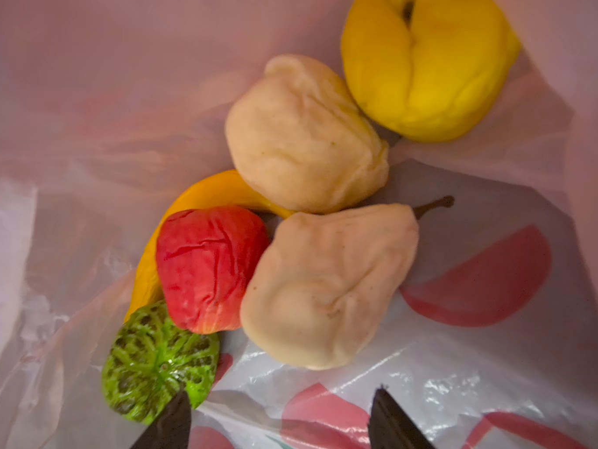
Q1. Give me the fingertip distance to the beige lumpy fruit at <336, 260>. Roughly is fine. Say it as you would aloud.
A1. six centimetres

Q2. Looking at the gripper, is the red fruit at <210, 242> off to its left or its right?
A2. left

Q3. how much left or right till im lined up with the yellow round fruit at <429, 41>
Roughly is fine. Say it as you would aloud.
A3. six centimetres to the right

